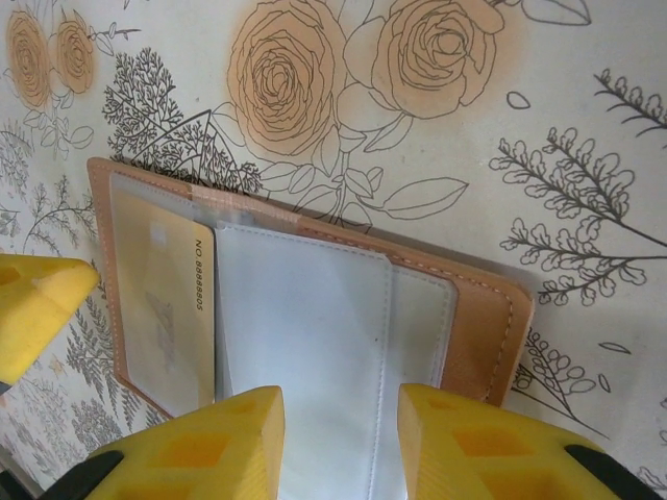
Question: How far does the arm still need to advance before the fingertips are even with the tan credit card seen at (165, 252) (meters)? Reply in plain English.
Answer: The approach depth from the fingertips to the tan credit card seen at (165, 252) is about 0.063 meters.

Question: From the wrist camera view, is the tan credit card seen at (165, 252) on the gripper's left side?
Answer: Yes.

